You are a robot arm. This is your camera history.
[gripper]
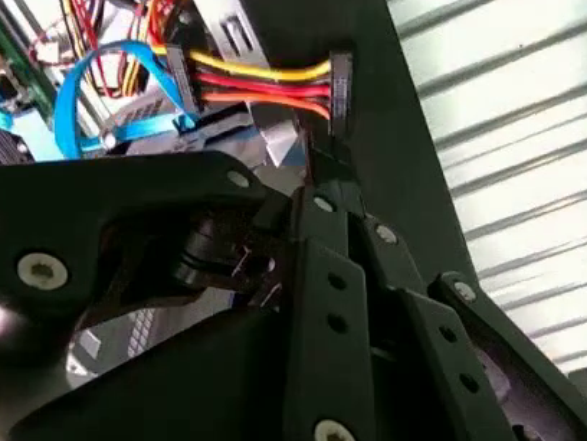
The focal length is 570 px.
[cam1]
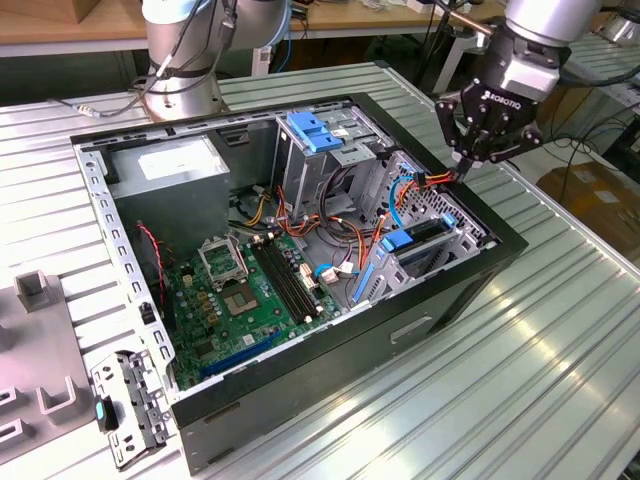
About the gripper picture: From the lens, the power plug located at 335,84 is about 0.159 m away.
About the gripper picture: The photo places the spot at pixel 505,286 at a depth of 0.432 m.
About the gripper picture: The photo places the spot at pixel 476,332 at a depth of 0.115 m.
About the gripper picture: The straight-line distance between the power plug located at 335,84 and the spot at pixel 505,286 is 0.323 m.
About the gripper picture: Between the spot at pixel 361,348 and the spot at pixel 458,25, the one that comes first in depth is the spot at pixel 361,348.
